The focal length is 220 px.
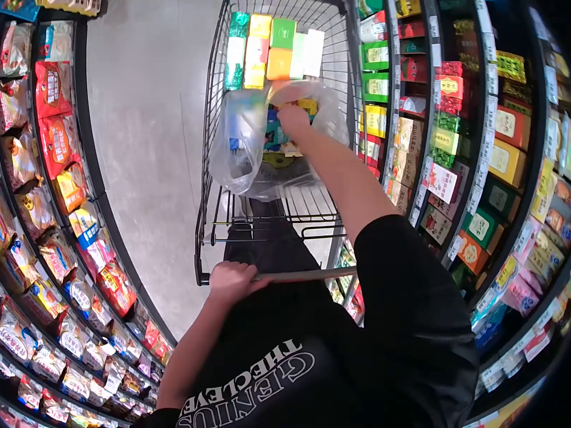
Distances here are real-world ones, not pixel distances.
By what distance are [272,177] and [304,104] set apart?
0.290 m

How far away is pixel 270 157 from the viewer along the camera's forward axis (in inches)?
27.49

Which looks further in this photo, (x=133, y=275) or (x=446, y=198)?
(x=133, y=275)

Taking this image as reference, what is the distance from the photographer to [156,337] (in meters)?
1.596

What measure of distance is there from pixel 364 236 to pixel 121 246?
5.490 ft

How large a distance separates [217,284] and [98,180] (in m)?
1.243

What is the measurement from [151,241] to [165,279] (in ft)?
1.303

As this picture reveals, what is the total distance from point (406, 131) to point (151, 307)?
2.311 m

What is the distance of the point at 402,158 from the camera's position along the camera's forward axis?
0.870 meters

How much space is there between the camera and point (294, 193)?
589mm

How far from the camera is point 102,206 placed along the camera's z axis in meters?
1.054

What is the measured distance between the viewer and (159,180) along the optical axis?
113.7 cm

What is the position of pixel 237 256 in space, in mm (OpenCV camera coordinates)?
(-204, 186, 916)

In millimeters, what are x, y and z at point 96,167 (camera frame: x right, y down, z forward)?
(-1186, -278, 976)

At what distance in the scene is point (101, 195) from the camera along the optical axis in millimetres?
1032

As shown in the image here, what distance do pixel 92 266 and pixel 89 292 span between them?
18.6cm

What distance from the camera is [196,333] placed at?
1.229 feet

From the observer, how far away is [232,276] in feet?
1.470

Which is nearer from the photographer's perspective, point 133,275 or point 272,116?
point 272,116

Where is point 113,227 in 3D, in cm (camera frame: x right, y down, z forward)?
(-119.6, 11.7, 118.6)
